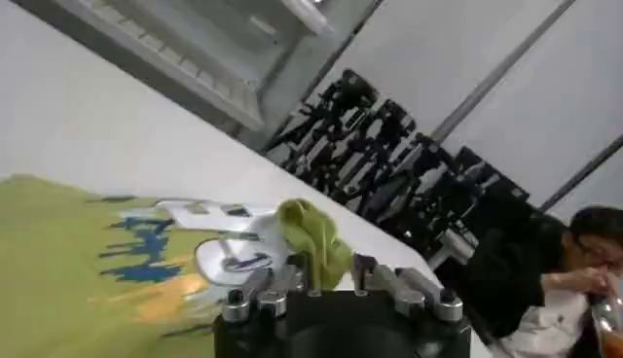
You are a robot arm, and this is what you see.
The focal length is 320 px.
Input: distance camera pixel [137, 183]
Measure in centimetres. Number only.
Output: 31.5
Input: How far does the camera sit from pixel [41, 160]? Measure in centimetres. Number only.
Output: 25.6
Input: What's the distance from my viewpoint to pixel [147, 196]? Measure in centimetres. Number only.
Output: 30.9
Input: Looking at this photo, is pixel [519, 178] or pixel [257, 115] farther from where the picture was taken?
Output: pixel [519, 178]
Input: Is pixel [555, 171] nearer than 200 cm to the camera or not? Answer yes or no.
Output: No.
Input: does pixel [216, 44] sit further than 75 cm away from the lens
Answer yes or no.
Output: Yes.
